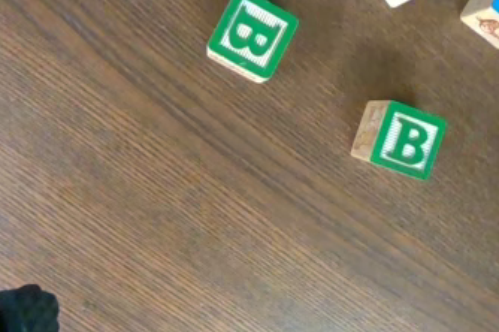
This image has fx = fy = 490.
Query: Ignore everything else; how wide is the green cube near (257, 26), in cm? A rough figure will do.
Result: 3 centimetres
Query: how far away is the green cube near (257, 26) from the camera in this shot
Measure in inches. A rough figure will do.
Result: 8 inches
